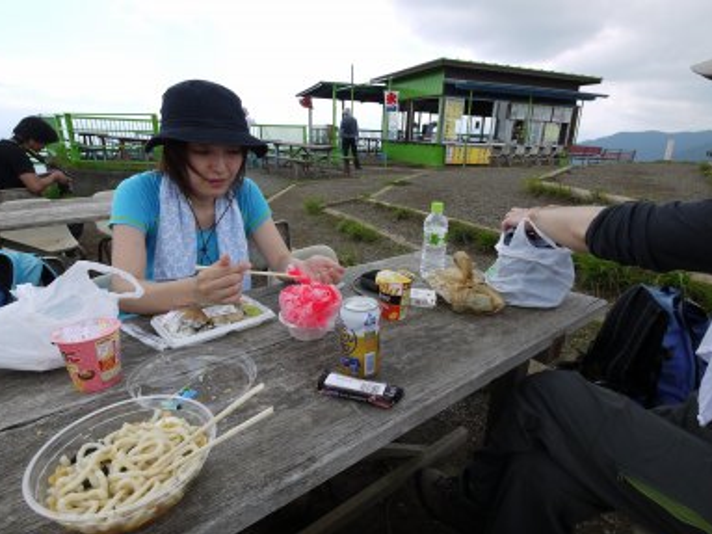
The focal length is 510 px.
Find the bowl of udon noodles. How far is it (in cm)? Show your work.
Position in the image: (119, 464)
Edge pixels: (30, 507), (212, 423)
Apparent size = sqrt((212 - 30)^2 + (507 - 423)^2) = 200 px
True size: about 18.4 cm
Depth = focal length * true size / apparent size = 510 * 18.4 / 200 = 46.9 cm
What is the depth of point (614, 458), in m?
0.659
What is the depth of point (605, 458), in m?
0.664
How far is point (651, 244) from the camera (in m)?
0.644
